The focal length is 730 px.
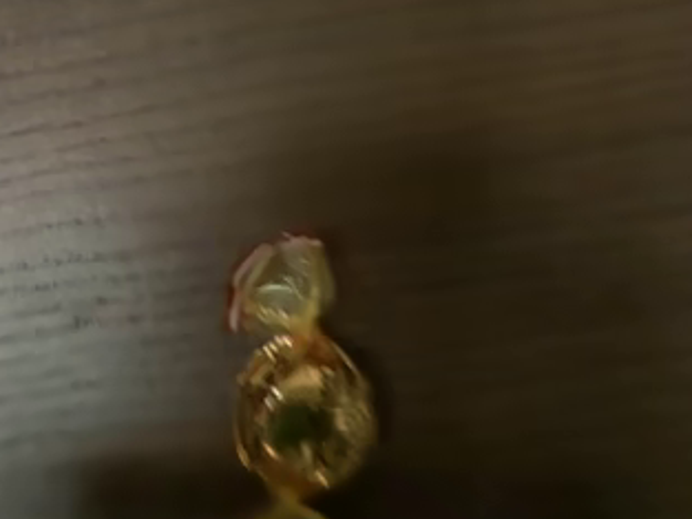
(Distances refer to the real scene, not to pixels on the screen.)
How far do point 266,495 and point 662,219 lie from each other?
0.279 feet

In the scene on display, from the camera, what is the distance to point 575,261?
134 millimetres

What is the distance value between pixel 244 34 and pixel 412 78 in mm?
30

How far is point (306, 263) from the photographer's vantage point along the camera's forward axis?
12.2 cm

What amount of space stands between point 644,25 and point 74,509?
13.1 centimetres

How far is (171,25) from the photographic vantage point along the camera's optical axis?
0.404 feet

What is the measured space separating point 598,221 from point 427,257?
3.1cm

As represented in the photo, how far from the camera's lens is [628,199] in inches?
5.37

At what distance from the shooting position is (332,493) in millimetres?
125

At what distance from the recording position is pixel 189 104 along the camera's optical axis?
0.123 m

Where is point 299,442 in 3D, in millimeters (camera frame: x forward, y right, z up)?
(115, -8, -29)

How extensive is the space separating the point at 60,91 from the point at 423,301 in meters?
0.072

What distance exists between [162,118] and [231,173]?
0.015 m

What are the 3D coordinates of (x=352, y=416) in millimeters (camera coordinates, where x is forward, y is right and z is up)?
(117, 1, -25)

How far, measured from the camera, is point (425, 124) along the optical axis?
0.130 m

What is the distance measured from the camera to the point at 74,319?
11.8 centimetres

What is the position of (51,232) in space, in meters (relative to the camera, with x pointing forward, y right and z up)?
(0.118, -0.050, 0.005)

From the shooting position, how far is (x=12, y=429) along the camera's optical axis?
0.115 m
